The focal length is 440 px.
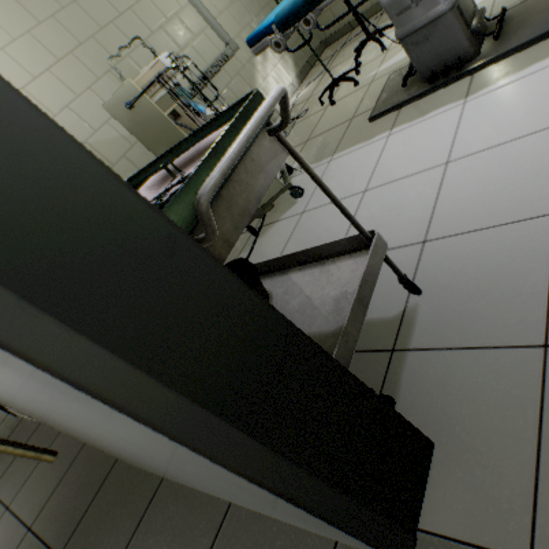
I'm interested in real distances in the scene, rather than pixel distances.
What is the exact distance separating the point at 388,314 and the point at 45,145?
1.25 meters

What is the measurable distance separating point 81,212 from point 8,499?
305 centimetres

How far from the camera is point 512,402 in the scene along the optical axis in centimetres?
107

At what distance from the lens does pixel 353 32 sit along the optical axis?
199 inches

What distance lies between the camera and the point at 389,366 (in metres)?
1.44

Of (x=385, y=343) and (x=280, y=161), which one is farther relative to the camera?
(x=385, y=343)

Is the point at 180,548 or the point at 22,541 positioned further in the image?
the point at 22,541

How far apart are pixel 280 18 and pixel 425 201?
4.75 ft

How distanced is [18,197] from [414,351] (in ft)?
3.84

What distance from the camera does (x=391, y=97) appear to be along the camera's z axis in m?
2.82

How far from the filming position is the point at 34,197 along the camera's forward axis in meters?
0.64

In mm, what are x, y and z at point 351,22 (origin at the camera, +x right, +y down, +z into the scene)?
(948, -3051, 5043)

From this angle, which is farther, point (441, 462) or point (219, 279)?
point (441, 462)

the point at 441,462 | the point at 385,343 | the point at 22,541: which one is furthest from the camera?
the point at 22,541

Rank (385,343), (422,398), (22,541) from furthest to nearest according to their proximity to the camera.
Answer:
1. (22,541)
2. (385,343)
3. (422,398)

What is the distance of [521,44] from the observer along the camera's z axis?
2.08 m

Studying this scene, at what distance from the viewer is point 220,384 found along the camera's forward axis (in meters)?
0.78

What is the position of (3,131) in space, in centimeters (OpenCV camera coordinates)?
(-36, -19, 63)

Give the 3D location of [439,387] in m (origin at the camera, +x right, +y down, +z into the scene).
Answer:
(0.49, 0.33, 1.26)

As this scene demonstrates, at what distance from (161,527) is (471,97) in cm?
242

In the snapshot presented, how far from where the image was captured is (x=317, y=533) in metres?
1.24

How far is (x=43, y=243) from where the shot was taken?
643mm

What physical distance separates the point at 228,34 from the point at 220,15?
23 cm
